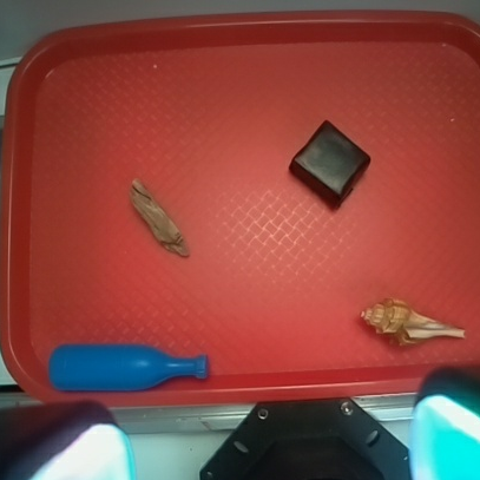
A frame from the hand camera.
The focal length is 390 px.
Estimate the camera's range to the black rectangular block at (330, 160). [millimeters] No need to be exact. Just the number.
298
Estimate the camera's range to the blue plastic bottle at (124, 367). [millimeters] No need to be exact. Just the number.
276
Estimate the camera's range to the small tan-orange spiky spiral shell at (407, 322). [millimeters] No need to be exact. Just the number.
292
Estimate the camera's range to the large red plastic tray at (37, 236). [millimeters] No need to be exact. Just the number.
307
Looking at the picture, what's the actual width of the blue plastic bottle at (124, 367) in millimeters? No need to be exact. Just the number.
33
